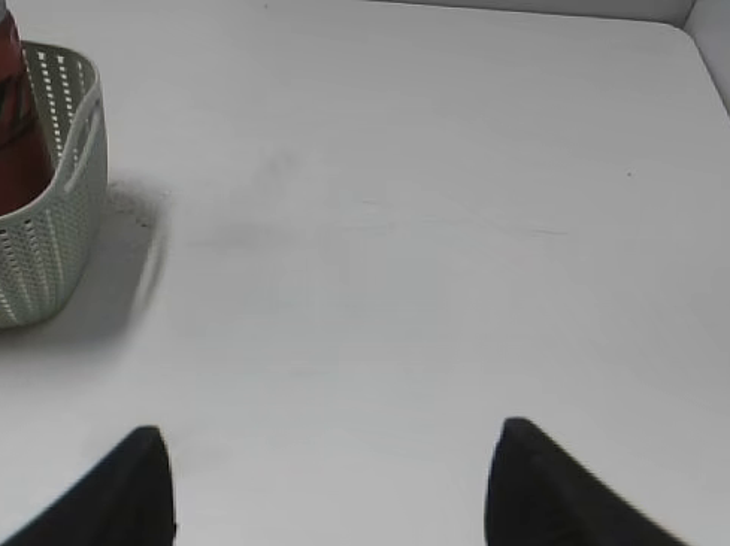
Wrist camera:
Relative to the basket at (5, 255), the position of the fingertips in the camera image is lower.
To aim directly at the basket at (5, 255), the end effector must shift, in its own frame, down.
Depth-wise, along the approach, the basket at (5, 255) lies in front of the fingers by 8.5 in.
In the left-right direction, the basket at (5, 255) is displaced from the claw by 5.6 in to the left.
